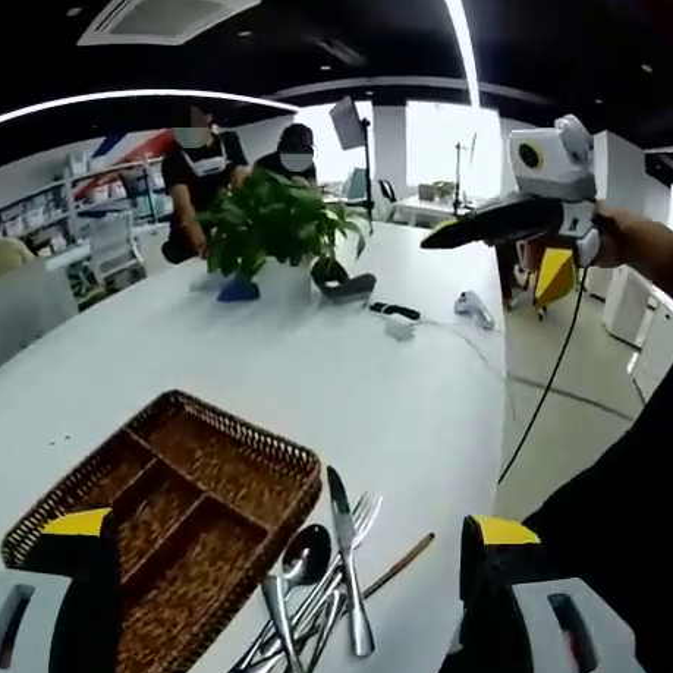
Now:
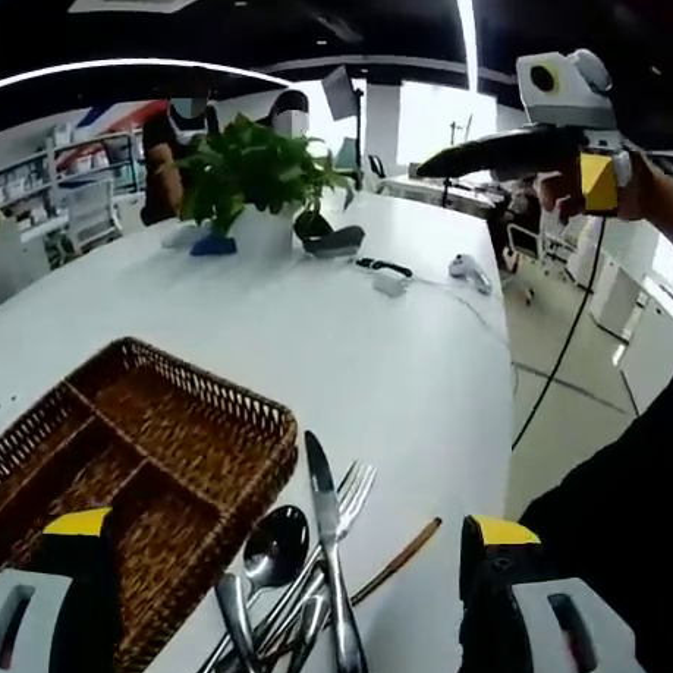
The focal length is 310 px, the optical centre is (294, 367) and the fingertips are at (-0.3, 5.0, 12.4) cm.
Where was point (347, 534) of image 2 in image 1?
[360, 546]
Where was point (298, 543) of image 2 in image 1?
[324, 552]
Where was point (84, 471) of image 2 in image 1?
[146, 502]
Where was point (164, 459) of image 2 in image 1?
[217, 491]
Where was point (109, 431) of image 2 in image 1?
[170, 471]
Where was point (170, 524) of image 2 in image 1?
[224, 541]
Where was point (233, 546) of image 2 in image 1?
[275, 555]
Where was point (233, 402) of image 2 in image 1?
[270, 446]
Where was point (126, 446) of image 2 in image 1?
[186, 482]
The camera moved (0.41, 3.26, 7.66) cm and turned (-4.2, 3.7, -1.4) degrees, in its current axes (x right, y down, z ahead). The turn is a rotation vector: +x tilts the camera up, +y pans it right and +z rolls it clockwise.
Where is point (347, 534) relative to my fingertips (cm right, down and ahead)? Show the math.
In image 1: (360, 546)
Lens distortion: too large to triangulate
Depth by eye ≈ 21.8 cm
Right of the camera ≈ 4.2 cm
Down from the camera ≈ 13.3 cm
From the fingertips = (right, down, depth) - fingertips = (4.2, 13.3, 21.8) - (-0.3, 5.0, 12.4) = (4.5, 8.3, 9.4) cm
Between the fingers? no
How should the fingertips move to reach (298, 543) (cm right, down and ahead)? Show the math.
In image 1: (324, 552)
Lens distortion: too large to triangulate
Depth by eye ≈ 19.5 cm
Right of the camera ≈ 0.3 cm
Down from the camera ≈ 12.4 cm
From the fingertips = (right, down, depth) - fingertips = (0.3, 12.4, 19.5) - (-0.3, 5.0, 12.4) = (0.6, 7.4, 7.1) cm
Between the fingers? no
